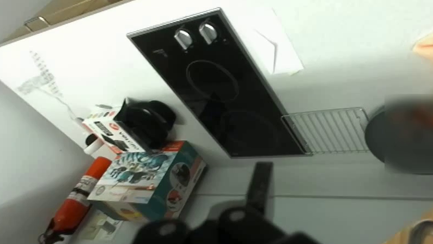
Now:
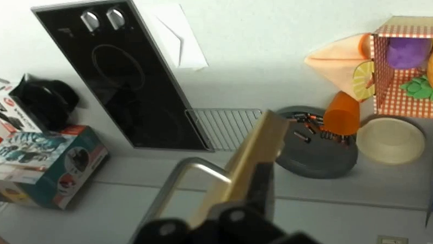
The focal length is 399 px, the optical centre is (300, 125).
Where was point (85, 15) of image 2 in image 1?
[178, 33]
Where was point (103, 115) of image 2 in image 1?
[199, 129]
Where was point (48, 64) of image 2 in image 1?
[146, 85]
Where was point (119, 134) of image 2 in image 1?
[216, 146]
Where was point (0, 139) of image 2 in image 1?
[109, 161]
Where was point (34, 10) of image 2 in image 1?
[129, 36]
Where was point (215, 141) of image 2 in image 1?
[313, 144]
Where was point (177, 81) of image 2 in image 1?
[272, 87]
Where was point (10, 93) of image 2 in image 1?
[114, 118]
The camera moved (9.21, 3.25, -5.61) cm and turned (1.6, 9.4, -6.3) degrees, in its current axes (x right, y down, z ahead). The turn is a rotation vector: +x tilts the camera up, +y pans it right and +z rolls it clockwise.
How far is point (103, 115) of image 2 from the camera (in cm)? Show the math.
Match in image 1: (199, 129)
Lens distortion: small
Without the rotation = (199, 129) rotated by (-1.6, -9.4, 6.3) degrees = (125, 125)
Parallax in x = 125 - 103 = 22 px
Pixels from centre = 125 - 300 = -175 px
Depth = (focal length × move right - pixels from centre × move ahead) / parallax = (399 × 9.21 - (-175) × (-5.61)) / 22 = (3674.79 - 981.75) / 22 = 2693.04 / 22 = 122.4 cm
